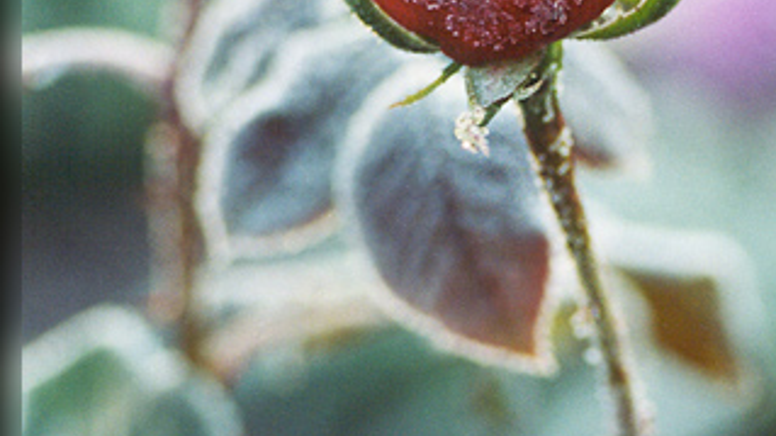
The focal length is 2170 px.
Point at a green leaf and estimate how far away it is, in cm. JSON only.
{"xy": [453, 225], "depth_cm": 25.4}
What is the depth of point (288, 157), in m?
0.27
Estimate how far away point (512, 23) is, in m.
0.21
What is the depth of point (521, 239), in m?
0.25
